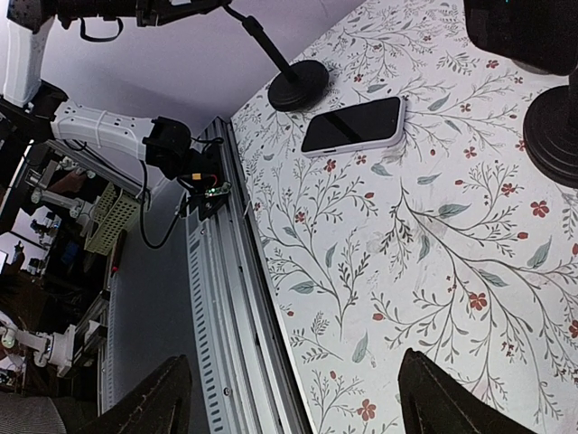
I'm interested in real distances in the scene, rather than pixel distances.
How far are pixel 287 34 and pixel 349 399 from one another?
0.707 m

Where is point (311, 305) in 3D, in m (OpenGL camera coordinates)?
(0.022, -0.095, -0.317)

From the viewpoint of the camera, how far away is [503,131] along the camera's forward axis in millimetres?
250

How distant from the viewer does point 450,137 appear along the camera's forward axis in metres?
0.291

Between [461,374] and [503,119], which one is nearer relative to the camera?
[461,374]

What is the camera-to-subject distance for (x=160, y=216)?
69.0 centimetres

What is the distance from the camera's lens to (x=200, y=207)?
550 mm

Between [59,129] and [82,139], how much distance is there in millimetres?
50

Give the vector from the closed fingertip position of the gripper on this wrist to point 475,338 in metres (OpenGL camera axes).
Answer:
(0.144, -0.044, -0.105)

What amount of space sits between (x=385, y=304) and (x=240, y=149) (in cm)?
41.0

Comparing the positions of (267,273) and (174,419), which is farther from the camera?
(267,273)

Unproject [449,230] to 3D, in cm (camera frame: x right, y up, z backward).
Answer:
(14.3, -1.3, -25.3)

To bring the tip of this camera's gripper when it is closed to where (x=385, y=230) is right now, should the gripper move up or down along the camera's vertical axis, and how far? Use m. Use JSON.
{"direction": "up", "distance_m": 0.038}

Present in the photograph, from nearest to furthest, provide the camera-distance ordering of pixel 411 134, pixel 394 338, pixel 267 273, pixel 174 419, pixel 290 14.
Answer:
1. pixel 174 419
2. pixel 394 338
3. pixel 411 134
4. pixel 267 273
5. pixel 290 14

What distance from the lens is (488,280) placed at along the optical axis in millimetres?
212

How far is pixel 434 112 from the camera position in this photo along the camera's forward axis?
1.043 ft

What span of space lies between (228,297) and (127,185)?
1.766 feet

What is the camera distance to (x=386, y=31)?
44.9 centimetres

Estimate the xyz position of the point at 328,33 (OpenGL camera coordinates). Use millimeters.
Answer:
(81, 390, -577)

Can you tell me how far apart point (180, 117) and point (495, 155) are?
0.681m

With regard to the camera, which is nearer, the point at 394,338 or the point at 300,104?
the point at 394,338

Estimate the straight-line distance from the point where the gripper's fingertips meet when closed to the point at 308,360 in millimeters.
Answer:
217

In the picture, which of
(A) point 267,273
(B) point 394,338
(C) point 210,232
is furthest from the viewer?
(C) point 210,232

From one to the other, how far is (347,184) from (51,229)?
3.857 metres

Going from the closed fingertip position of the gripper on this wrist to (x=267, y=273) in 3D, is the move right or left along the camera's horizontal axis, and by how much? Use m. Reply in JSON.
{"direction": "left", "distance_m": 0.030}

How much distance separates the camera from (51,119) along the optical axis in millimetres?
409

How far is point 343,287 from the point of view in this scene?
30.2cm
